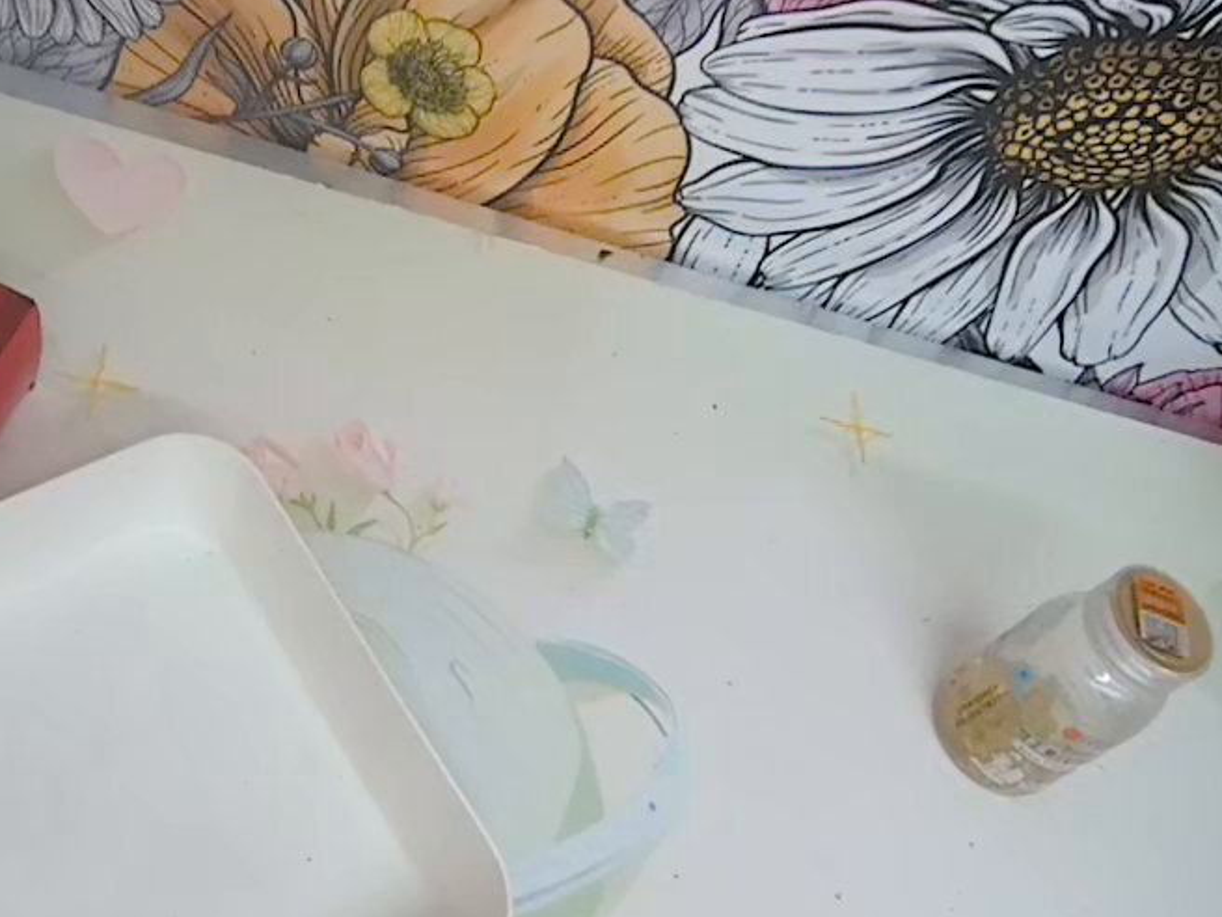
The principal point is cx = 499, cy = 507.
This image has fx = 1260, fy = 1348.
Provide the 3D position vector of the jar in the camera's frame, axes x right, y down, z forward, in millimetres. (210, 63, 437)
